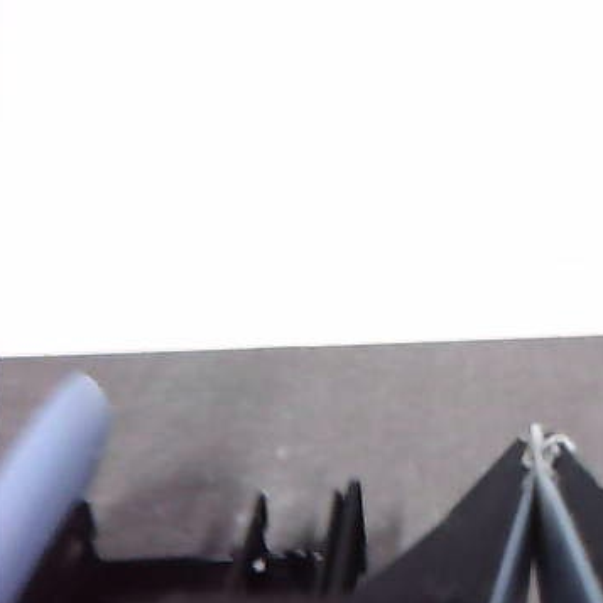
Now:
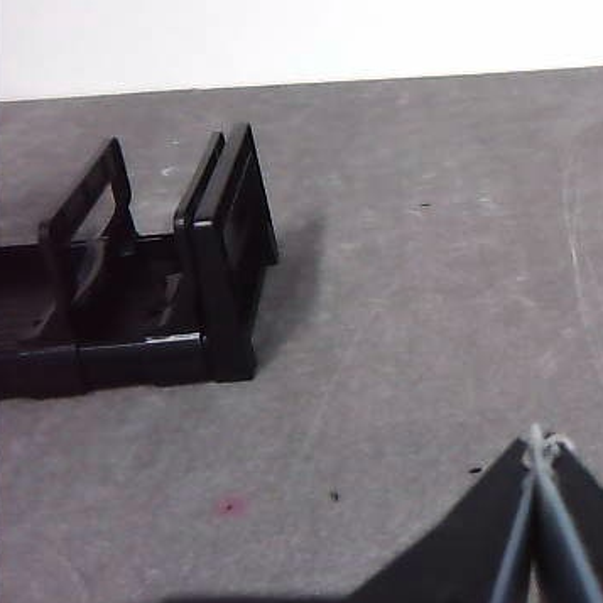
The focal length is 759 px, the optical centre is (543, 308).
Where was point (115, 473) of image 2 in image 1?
out of view
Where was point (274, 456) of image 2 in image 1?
out of view
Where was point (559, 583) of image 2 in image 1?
on the gripper
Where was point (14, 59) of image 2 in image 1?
[173, 315]
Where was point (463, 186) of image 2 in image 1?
hidden
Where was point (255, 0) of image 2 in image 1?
[367, 281]
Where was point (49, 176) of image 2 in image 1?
[202, 447]
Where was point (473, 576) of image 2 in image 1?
on the gripper
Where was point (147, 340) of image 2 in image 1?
out of view
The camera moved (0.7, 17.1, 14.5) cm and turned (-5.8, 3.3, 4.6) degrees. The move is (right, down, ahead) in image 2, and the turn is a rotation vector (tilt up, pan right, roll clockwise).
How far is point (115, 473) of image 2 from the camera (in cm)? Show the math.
Same point in image 1: out of view, so can't triangulate
Estimated depth ≈ 28.9 cm
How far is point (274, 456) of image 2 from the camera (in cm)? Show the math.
Same point in image 1: out of view, so can't triangulate
Estimated depth ≈ 29.8 cm
